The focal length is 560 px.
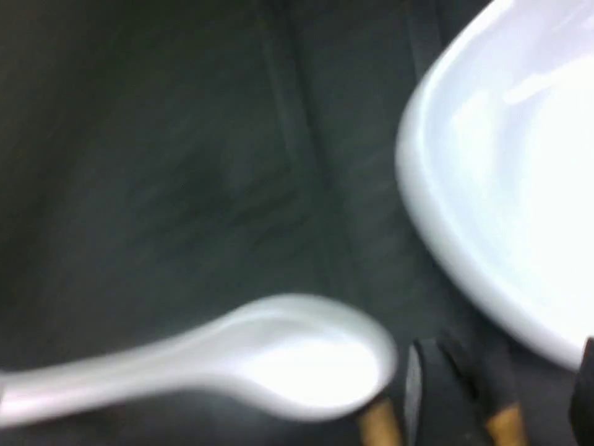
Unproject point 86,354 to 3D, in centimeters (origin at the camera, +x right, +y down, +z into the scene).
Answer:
(-8.8, 5.5, 23.6)

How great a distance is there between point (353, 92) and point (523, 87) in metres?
0.066

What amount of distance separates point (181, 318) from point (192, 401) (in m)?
0.036

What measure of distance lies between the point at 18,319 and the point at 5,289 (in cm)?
1.5

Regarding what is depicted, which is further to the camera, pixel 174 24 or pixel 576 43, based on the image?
pixel 174 24

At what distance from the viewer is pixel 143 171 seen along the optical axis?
0.807 feet

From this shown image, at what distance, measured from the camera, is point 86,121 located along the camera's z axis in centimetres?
25.6

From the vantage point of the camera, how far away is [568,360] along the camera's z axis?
17.2 centimetres

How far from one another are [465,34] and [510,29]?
0.017 metres

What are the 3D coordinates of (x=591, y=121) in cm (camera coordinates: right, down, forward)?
(10.7, -3.7, 20.5)

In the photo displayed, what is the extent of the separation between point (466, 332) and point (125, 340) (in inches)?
5.39

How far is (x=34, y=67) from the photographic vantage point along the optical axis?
10.50 inches

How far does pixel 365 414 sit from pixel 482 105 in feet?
0.396

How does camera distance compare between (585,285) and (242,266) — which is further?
(242,266)

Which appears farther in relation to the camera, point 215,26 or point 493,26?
point 215,26

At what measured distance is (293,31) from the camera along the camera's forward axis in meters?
0.244

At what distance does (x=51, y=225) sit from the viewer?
0.250 m

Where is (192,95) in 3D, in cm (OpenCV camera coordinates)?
(-4.6, -5.6, 24.8)

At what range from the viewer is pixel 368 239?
22.1 cm

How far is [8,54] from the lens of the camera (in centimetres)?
27.1

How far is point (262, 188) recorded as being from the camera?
0.768ft
